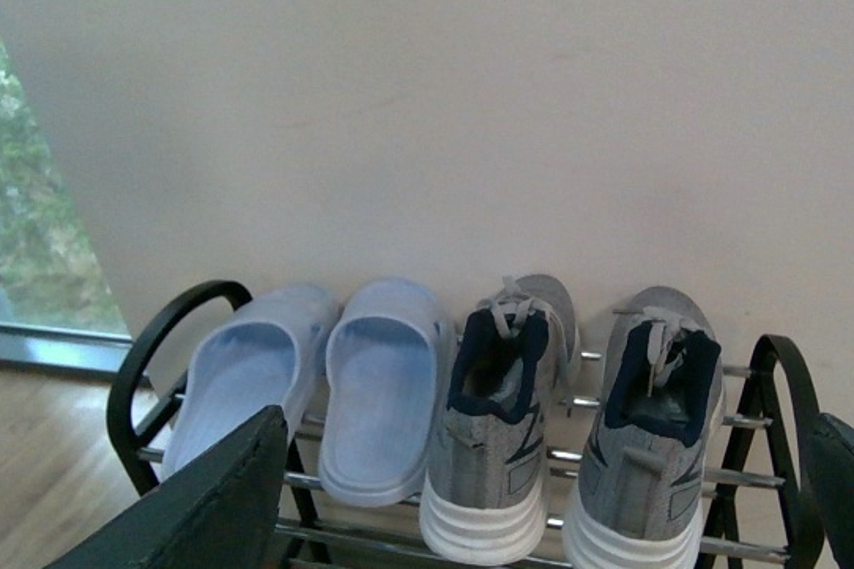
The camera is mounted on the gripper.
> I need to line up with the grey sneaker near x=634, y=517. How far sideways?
right 70 millimetres
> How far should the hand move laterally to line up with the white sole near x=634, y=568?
right 72 millimetres
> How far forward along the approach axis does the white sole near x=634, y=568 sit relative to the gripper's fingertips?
approximately 159 millimetres
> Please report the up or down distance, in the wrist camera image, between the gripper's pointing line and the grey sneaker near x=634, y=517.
down 224 millimetres
